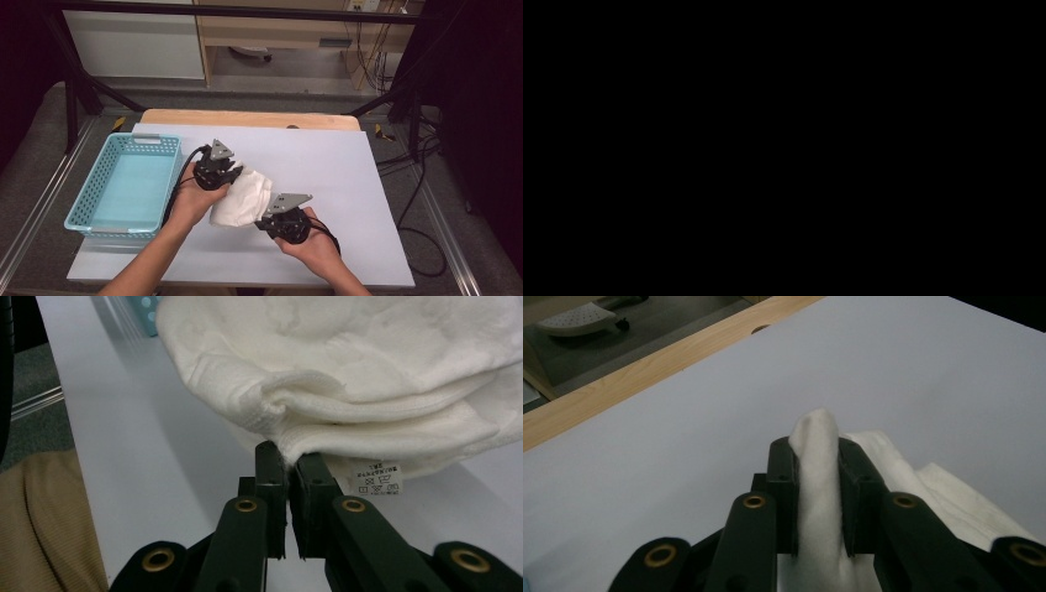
Question: Which one is closer to the lens, pixel <802, 564> or pixel <549, 463>, in this image?
Answer: From the camera's viewpoint, the closer of pixel <802, 564> and pixel <549, 463> is pixel <802, 564>.

Question: Which one is closer to the lens, pixel <667, 499> or the towel seen at <819, 481>, in this image?
Answer: From the camera's viewpoint, the closer of pixel <667, 499> and the towel seen at <819, 481> is the towel seen at <819, 481>.

Question: Which one is closer to the lens, pixel <576, 423> or pixel <743, 533>, in this image?
Answer: From the camera's viewpoint, the closer of pixel <576, 423> and pixel <743, 533> is pixel <743, 533>.

Question: Which one is closer to the lens, pixel <773, 499> or pixel <986, 339>, in this image?
Answer: From the camera's viewpoint, the closer of pixel <773, 499> and pixel <986, 339> is pixel <773, 499>.

